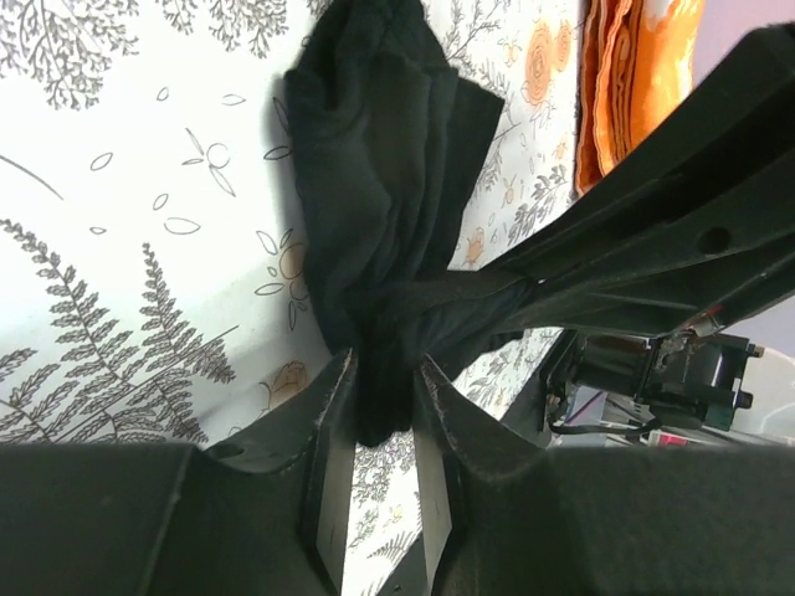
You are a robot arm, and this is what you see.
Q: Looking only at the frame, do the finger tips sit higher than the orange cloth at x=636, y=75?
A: no
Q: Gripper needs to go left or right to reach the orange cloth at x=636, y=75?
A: right
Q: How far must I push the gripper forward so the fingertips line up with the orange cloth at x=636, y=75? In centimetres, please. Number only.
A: 26.0
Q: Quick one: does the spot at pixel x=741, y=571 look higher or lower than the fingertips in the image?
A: lower
